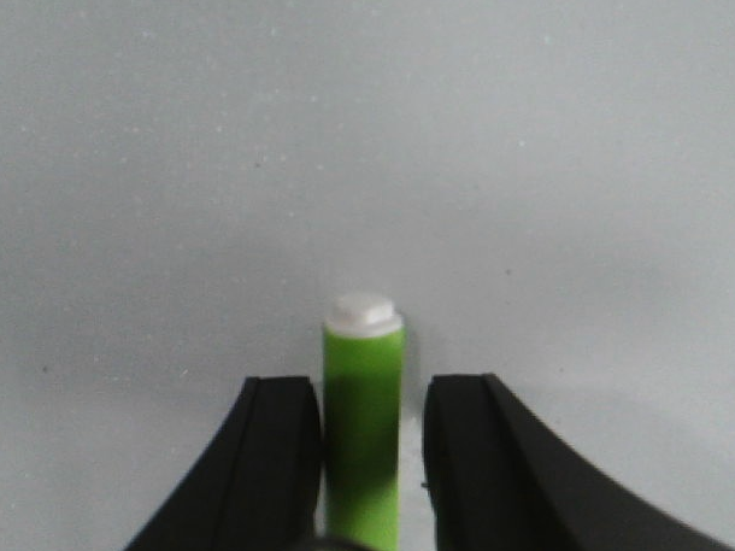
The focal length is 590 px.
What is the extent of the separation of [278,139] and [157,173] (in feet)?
0.081

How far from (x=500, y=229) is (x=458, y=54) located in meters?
0.035

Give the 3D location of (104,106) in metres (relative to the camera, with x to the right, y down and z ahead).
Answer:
(-0.050, -0.032, 0.111)

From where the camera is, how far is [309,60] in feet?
0.365

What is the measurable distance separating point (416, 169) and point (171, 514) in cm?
7.4

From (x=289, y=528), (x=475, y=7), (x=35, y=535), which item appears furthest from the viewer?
(x=35, y=535)

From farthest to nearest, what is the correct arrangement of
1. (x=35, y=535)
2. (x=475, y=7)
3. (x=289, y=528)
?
(x=35, y=535) > (x=475, y=7) > (x=289, y=528)

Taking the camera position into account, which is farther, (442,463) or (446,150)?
(446,150)

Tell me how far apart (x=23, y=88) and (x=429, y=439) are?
99 mm

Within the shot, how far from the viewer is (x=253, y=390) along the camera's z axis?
0.104m

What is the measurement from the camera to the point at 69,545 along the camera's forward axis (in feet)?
0.435

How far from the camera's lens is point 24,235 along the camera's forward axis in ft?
0.382

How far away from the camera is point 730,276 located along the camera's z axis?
0.124m

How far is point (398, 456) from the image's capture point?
0.405 ft

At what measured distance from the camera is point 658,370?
12.8 centimetres

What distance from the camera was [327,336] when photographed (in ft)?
0.382

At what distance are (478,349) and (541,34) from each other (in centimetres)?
6.3

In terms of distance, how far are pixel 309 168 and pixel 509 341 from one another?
0.055 m

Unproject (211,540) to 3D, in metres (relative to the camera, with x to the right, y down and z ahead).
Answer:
(-0.019, 0.032, 0.072)

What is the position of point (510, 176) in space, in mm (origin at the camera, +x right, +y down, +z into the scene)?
(28, -20, 118)

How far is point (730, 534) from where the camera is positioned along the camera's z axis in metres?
0.138

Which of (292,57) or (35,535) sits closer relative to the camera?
(292,57)
